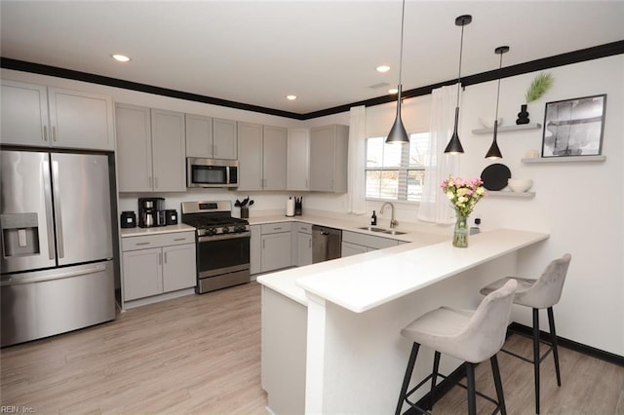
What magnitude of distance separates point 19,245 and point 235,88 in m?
2.78

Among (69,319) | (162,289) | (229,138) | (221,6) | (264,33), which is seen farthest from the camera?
(229,138)

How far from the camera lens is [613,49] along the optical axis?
252 centimetres

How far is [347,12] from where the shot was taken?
209cm

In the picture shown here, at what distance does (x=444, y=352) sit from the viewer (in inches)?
60.5

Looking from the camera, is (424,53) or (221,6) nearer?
(221,6)

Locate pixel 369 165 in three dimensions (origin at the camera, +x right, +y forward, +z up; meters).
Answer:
(0.86, 4.56, 0.64)

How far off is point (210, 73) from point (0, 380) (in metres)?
3.23

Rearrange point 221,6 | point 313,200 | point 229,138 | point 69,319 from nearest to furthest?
1. point 221,6
2. point 69,319
3. point 229,138
4. point 313,200

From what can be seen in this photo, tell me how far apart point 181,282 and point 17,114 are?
233 cm

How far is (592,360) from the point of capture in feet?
8.80

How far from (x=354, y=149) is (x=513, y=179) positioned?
2.12 metres

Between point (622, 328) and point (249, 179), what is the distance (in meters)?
4.46

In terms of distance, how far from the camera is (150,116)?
12.2 ft

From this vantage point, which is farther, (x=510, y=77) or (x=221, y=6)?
(x=510, y=77)

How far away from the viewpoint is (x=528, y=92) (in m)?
2.97

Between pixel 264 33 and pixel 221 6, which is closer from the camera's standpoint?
pixel 221 6

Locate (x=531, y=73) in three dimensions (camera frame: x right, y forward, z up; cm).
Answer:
(215, 296, 131)

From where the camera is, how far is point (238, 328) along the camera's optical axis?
313 centimetres

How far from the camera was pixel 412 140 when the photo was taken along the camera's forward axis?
4012 millimetres

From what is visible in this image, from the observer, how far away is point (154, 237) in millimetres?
3564

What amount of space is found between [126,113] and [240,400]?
3.28 meters

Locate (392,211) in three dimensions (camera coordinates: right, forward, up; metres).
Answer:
(1.10, 4.14, -0.06)
